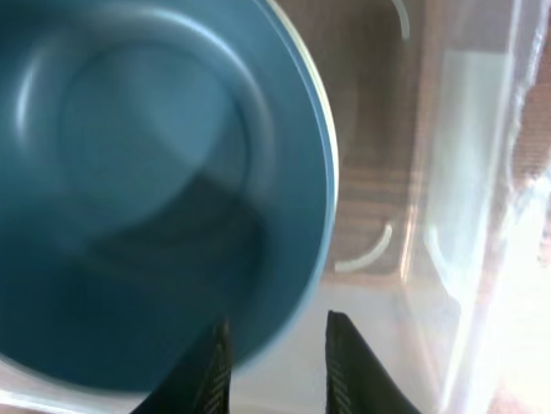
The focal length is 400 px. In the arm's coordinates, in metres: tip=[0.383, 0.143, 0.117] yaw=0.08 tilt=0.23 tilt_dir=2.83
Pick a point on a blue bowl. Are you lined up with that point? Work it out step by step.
Blue bowl: pixel (106, 151)
Spot straight below the gripper: (319, 178)
Gap right in the image ≈ -0.101 m
Gap up in the image ≈ 0.016 m
Image right, in the arm's axes = (cos(yaw), sin(yaw)) = (cos(0.08), sin(0.08)) = (0.997, 0.080)
Image up, in the arm's axes = (-sin(yaw), cos(yaw)) = (-0.080, 0.997)
Move = gap right × image right + gap up × image up = -0.101 × (0.997, 0.080) + 0.016 × (-0.080, 0.997) = (-0.102, 0.008) m
New position = tip + move = (0.383, 0.143) + (-0.102, 0.008) = (0.281, 0.151) m
Length of the move = √((-0.102)² + 0.008²) = 0.102 m
Lined up (within 0.02 m)? 0.102 ≥ 0.02, so no
